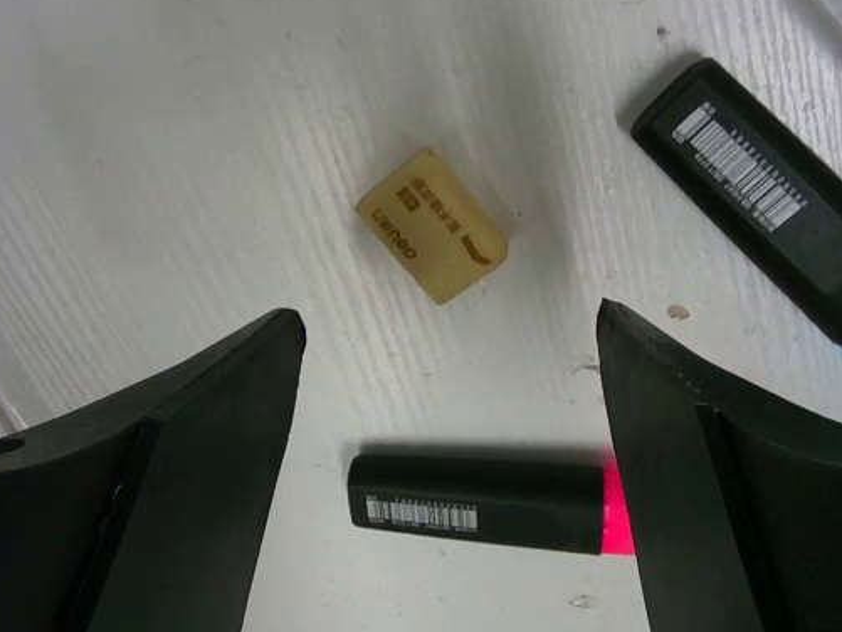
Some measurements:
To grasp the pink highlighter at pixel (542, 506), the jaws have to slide right.
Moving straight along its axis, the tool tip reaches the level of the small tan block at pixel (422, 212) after two centimetres.
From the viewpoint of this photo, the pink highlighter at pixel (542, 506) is eighteen centimetres away.
